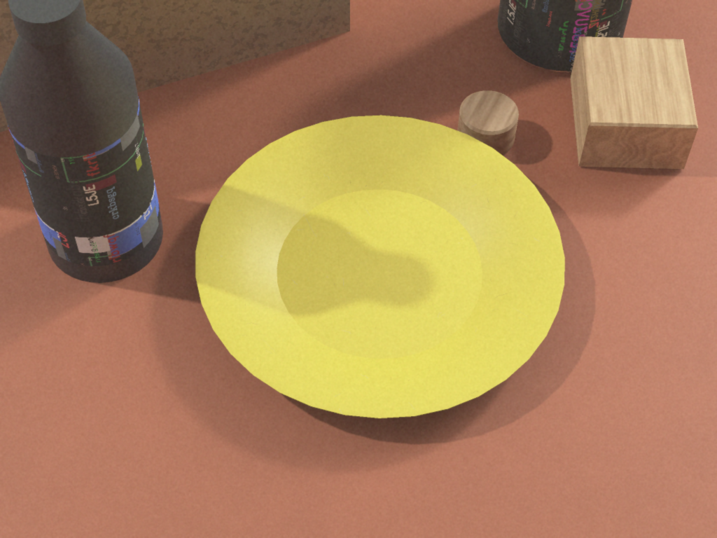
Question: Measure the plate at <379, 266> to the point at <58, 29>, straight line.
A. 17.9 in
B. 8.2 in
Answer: B

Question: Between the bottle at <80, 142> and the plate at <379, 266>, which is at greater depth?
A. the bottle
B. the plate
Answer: B

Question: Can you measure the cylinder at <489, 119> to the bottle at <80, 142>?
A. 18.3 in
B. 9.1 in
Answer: B

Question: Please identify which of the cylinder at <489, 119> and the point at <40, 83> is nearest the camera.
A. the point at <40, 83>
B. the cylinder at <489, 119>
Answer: A

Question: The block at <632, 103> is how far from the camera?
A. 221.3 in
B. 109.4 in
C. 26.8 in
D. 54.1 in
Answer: C

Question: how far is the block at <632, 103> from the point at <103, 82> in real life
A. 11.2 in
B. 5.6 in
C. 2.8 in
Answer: A

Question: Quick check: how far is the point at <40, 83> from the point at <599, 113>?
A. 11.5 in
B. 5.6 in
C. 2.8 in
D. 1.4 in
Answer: A

